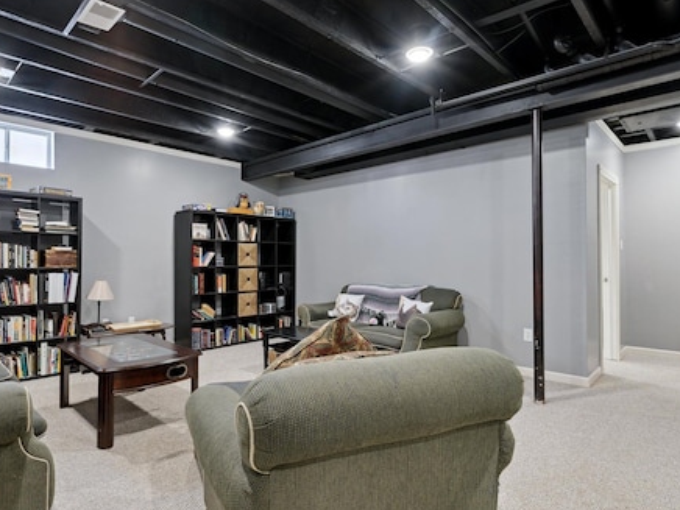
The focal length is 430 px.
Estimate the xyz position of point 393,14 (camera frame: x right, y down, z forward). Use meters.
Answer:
(0.35, -1.66, 3.16)

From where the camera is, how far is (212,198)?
610 centimetres

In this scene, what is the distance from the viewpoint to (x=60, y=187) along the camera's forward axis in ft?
14.8

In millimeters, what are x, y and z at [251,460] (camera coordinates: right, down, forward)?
(-206, 477, 964)

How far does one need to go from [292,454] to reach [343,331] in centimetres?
62

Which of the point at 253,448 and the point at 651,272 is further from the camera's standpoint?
the point at 651,272

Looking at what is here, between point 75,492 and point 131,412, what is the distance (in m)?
1.12

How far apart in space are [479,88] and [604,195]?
2.14m

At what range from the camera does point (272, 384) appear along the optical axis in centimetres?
99

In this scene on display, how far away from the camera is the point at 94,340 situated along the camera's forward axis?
3.41m

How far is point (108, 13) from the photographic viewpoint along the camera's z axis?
263cm

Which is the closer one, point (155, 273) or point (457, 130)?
point (457, 130)

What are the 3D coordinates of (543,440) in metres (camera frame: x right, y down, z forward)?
(1.30, 1.20, 2.87)

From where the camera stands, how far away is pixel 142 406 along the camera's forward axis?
323 cm

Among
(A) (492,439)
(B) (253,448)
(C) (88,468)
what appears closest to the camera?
(B) (253,448)

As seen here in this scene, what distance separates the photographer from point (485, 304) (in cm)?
470

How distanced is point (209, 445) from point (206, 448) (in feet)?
0.09

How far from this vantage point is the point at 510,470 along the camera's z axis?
95.2 inches

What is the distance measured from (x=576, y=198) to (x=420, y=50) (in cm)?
210

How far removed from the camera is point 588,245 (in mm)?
4199

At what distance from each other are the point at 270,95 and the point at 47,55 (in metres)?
1.87

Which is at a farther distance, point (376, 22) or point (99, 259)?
point (99, 259)

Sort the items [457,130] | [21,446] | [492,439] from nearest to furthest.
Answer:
[492,439]
[21,446]
[457,130]
